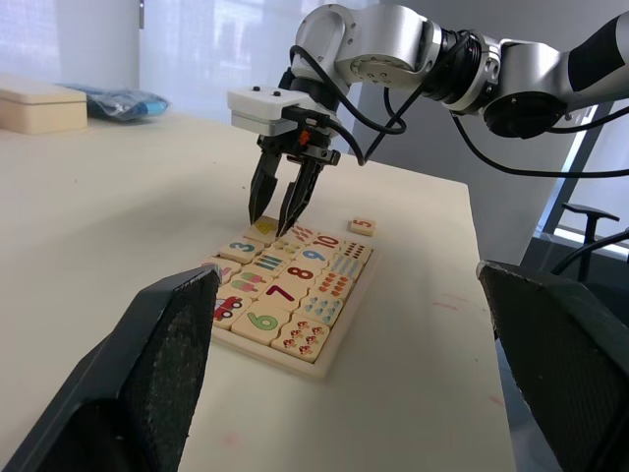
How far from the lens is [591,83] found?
0.320 m

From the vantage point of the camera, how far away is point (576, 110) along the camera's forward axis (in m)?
0.352

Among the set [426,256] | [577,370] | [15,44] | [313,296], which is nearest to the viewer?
[577,370]

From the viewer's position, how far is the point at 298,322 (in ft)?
0.836

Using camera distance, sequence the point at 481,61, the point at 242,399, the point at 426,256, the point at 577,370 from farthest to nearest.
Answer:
the point at 426,256 → the point at 481,61 → the point at 242,399 → the point at 577,370

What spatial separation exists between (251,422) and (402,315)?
0.486 ft

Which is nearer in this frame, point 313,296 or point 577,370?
point 577,370

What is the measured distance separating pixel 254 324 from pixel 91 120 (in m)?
0.623

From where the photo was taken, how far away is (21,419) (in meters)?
0.162

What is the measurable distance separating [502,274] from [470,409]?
15.9 centimetres

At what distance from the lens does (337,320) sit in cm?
26.7

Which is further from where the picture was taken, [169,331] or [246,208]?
[246,208]

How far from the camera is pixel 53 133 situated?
570 mm

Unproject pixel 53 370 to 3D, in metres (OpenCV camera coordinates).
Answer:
(-0.126, 0.066, 0.187)

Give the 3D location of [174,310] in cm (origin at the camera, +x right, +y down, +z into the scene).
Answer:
(-2.5, 1.4, 7.1)

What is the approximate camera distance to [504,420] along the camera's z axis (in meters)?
0.214

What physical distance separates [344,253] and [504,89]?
0.208 m

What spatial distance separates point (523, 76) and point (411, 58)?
10.6 centimetres

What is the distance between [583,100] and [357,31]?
20.6 cm

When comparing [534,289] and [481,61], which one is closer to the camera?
[534,289]

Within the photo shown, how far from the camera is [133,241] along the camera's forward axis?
0.315 meters

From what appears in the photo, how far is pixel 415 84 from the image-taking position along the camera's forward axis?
347 mm

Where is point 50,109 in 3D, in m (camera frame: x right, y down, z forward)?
(-0.384, -0.183, 0.565)
